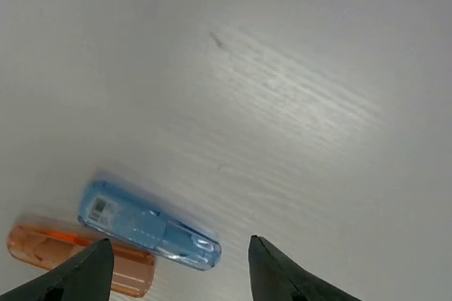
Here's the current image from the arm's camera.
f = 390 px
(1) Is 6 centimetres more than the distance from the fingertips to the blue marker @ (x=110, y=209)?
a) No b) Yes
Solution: a
